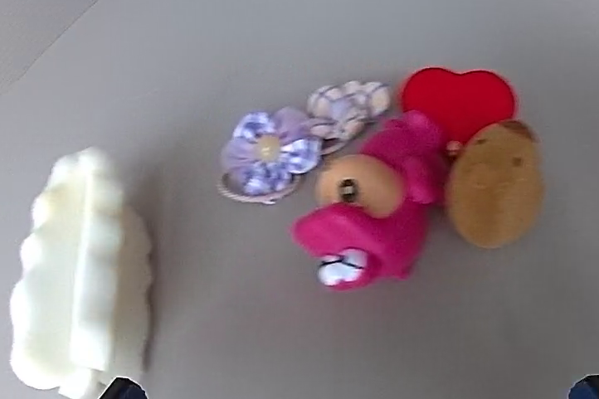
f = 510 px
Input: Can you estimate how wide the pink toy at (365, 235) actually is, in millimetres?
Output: Just about 37 millimetres.
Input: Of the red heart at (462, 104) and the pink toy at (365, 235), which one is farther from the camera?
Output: the red heart
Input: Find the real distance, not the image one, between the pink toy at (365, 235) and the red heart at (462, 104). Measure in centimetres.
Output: Straight line: 7.9 centimetres.
